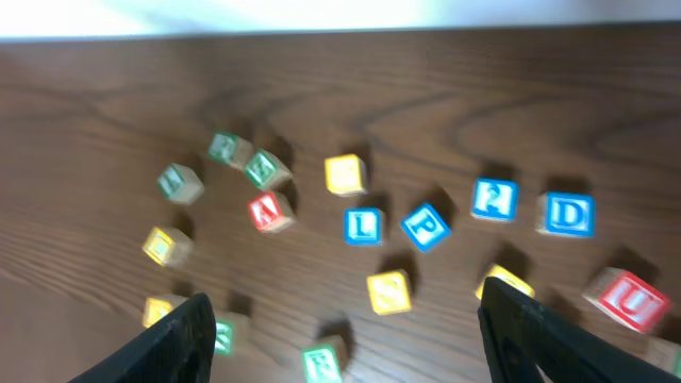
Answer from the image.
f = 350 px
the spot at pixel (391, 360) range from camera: 30.7 cm
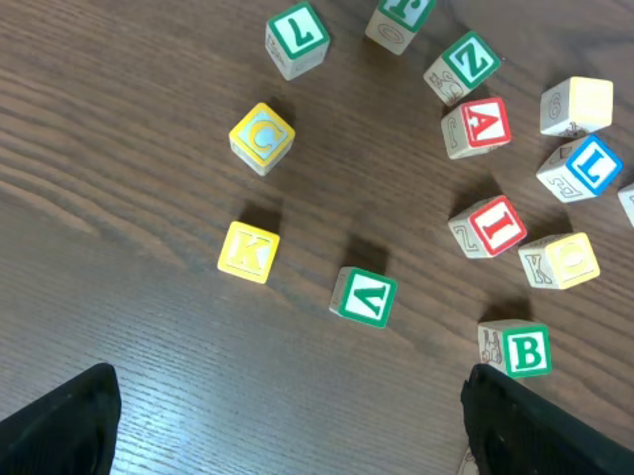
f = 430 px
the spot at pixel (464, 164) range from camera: 30.6 cm
